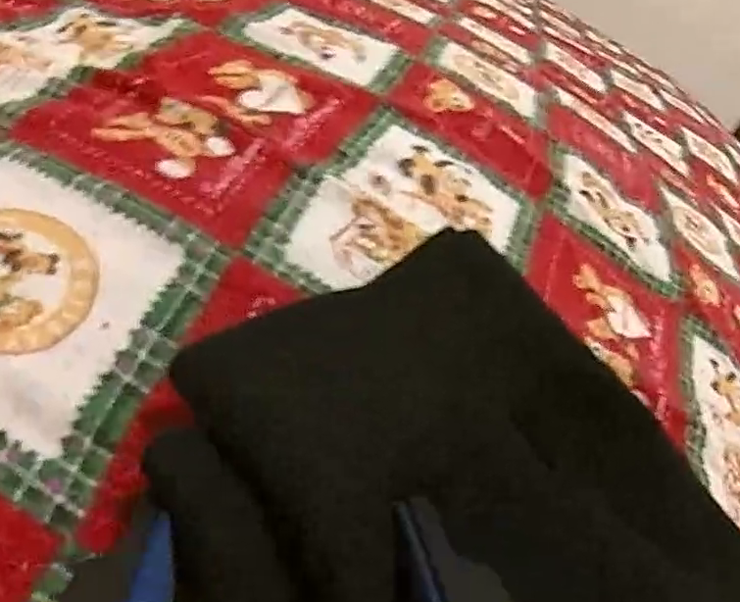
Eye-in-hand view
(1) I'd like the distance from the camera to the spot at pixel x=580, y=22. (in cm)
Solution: About 108.2 centimeters.
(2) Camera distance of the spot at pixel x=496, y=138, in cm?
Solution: About 31.9 centimeters.
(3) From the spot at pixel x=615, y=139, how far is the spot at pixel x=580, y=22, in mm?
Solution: About 804 millimeters.
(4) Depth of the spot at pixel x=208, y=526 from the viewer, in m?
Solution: About 0.104 meters.
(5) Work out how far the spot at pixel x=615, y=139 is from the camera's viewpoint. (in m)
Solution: About 0.451 meters.
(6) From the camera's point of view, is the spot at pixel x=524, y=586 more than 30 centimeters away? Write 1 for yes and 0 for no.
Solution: 0
